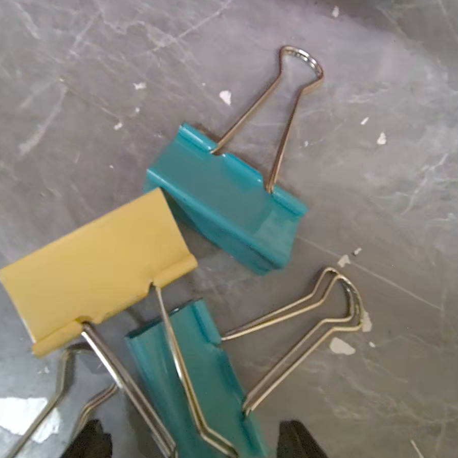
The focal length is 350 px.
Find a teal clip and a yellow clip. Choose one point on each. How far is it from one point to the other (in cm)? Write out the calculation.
Teal clip: at (235, 205), depth: about 11.2 cm
Yellow clip: at (88, 275), depth: about 9.9 cm
Offset across the image: about 4.8 cm
Depth offset = 11.2 - 9.9 = 1.3 cm
Total distance = sqrt(offset across the image^2 + depth offset^2) = sqrt(4.8^2 + 1.3^2) = 5.0 cm
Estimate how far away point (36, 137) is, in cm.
11.8
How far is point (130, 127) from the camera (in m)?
0.123
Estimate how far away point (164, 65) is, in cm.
12.8
